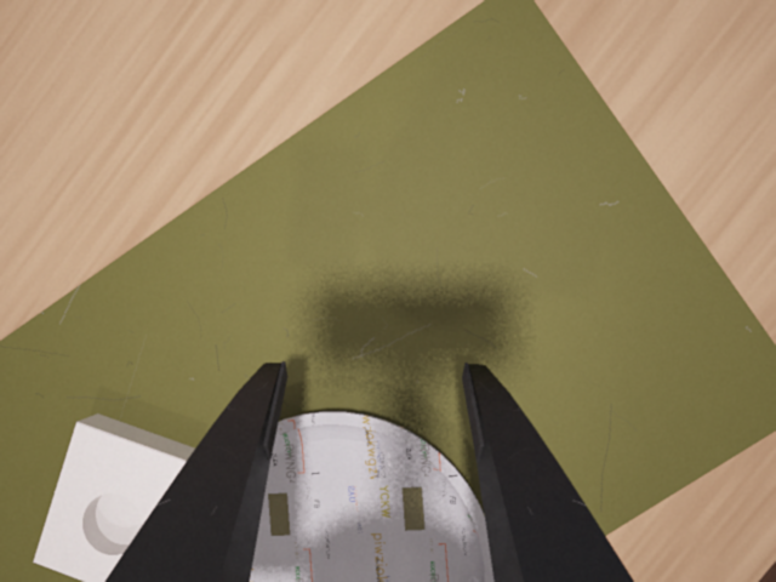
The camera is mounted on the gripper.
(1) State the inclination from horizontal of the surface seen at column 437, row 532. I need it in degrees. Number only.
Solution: 0
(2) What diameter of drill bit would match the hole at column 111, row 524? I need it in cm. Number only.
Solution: 2.7
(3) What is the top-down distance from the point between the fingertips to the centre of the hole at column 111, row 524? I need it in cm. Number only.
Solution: 13.6
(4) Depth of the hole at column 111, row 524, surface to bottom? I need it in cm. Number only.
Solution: 0.8
